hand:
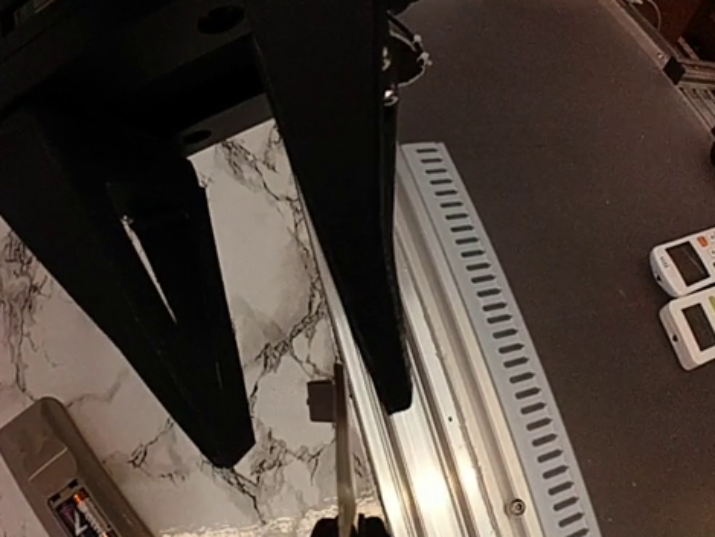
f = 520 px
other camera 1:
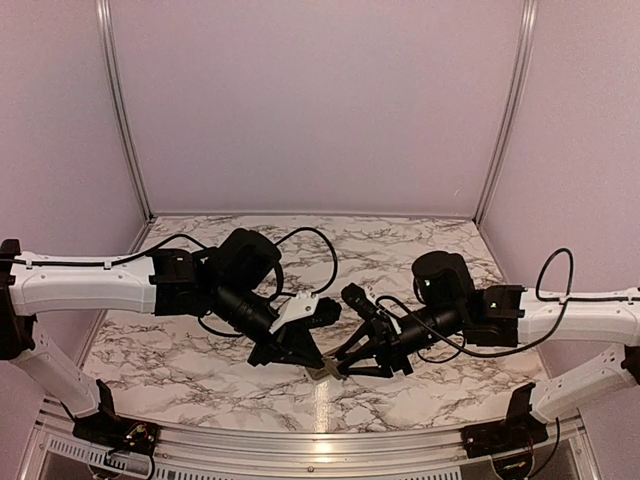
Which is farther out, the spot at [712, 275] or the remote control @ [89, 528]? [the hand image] When the spot at [712, 275] and the remote control @ [89, 528] are compared by camera distance, the farther is the spot at [712, 275].
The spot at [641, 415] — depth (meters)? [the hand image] The spot at [641, 415] sits 0.313m from the camera.
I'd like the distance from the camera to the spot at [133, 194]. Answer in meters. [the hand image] The distance between the lens and the spot at [133, 194] is 0.101m.
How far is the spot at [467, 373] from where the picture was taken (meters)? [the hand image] The range from the camera to the spot at [467, 373] is 0.313m.
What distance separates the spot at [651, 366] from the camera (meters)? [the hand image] From the lens, the spot at [651, 366] is about 0.334m away.
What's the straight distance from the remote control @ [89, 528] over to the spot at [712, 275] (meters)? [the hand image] From the remote control @ [89, 528] to the spot at [712, 275] it is 0.475m.
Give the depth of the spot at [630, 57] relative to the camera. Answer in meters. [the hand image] The distance from the camera to the spot at [630, 57] is 0.554m.
